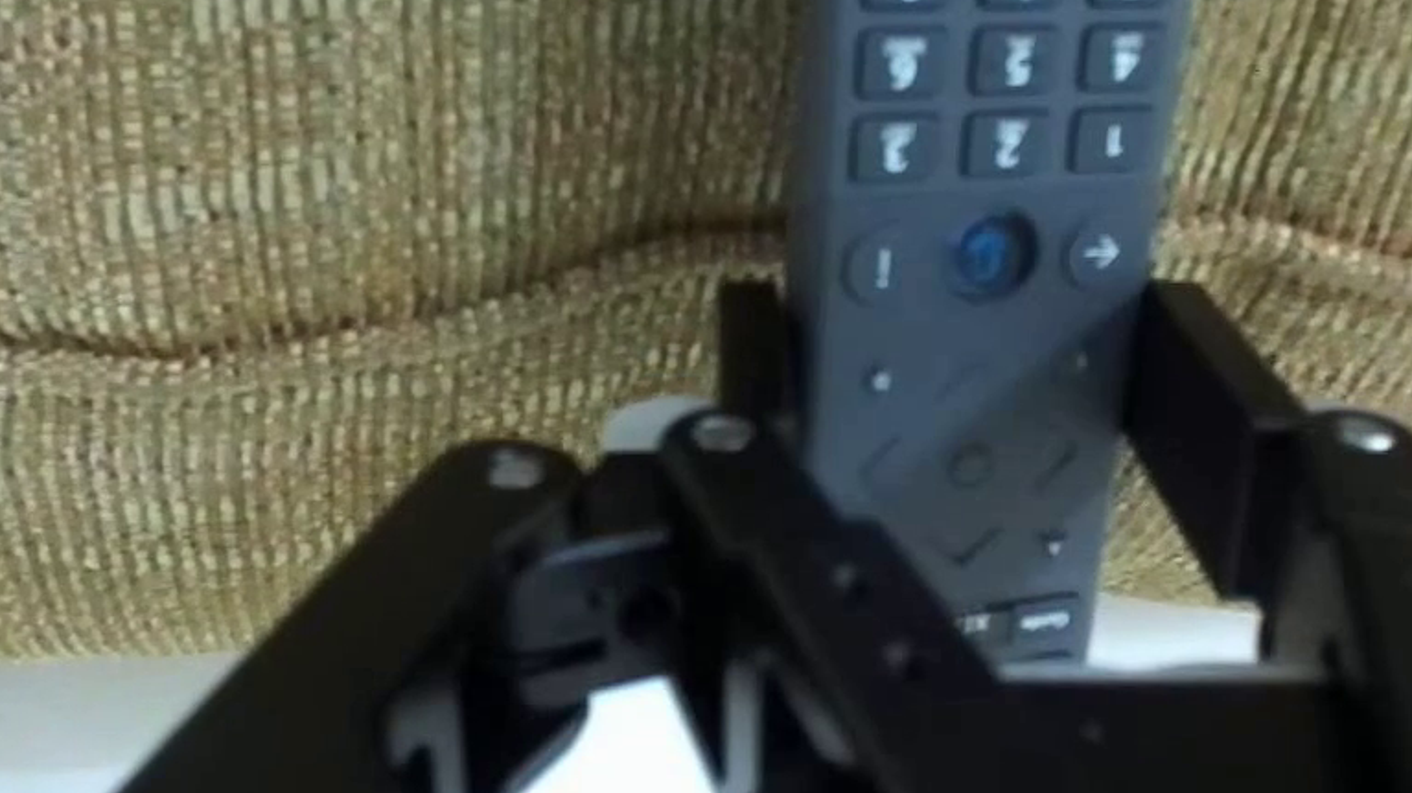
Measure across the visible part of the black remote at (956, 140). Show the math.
Physical size ~ 4.2 cm
Edges: (800, 126), (1163, 160)
Size in the image = sqrt((1163 - 800)**2 + (160 - 126)**2) = 365 px
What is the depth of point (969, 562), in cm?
16.5
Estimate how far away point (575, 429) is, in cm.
20.7
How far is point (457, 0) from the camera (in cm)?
17.2
